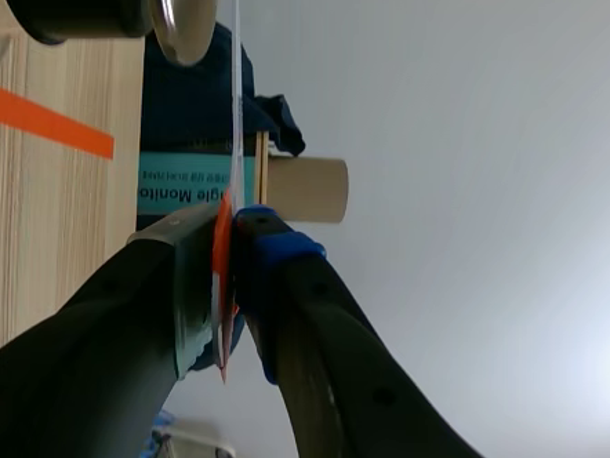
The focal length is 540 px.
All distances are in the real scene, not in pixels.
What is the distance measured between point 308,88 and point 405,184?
11.48 inches

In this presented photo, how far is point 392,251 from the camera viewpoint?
126.6cm

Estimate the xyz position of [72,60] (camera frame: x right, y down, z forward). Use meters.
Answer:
(-0.164, -0.119, 0.368)

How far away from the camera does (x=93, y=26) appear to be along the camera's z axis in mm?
119

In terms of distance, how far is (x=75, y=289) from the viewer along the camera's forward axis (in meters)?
0.391

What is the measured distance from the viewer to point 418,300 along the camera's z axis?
1372 mm

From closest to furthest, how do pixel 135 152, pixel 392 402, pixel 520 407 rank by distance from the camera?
pixel 392 402, pixel 135 152, pixel 520 407

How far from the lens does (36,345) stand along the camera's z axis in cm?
7.1

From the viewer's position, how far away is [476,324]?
141.3 centimetres

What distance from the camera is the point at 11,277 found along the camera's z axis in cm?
31.3

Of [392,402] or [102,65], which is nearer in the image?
[392,402]

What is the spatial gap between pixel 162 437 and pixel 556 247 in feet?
4.702

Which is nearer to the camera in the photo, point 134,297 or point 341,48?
point 134,297

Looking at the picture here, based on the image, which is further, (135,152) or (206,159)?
(206,159)

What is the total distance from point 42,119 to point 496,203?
0.986 meters

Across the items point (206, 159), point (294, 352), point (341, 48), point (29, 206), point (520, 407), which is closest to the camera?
point (294, 352)

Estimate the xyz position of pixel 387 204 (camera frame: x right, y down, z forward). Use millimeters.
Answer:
(176, -53, 1172)

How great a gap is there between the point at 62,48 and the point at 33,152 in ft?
0.260

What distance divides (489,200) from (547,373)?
2.161 feet

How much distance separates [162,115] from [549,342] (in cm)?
125.6

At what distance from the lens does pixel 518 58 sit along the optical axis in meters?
0.935

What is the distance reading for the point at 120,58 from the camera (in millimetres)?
451

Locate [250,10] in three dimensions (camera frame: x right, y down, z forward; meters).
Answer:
(-0.094, -0.375, 0.909)
